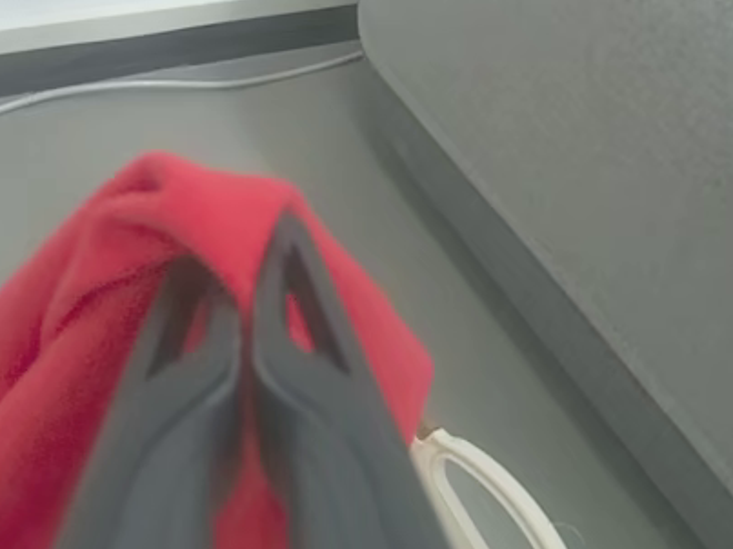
The z-distance from the camera to the surface at column 44, row 120 is 66.7 centimetres.
In this image, the surface at column 530, row 222 is behind the surface at column 724, row 137 by roughly 11.7 centimetres.
From the viewpoint of this photo, the surface at column 715, row 97 is 43.8 centimetres away.
The camera's distance to the surface at column 171, row 20 is greater than its distance to the surface at column 475, row 6 by 15.5 centimetres.
From the surface at column 715, row 97 to the surface at column 724, row 137 it is 2.0 centimetres.
The surface at column 581, row 246 sits 52.8 centimetres from the camera.
The 3D distance between the surface at column 171, row 20 and the surface at column 475, row 6 comes to 27.7 centimetres.
The actual distance between the surface at column 530, row 222 and the surface at column 44, row 120 is close to 37.7 centimetres.
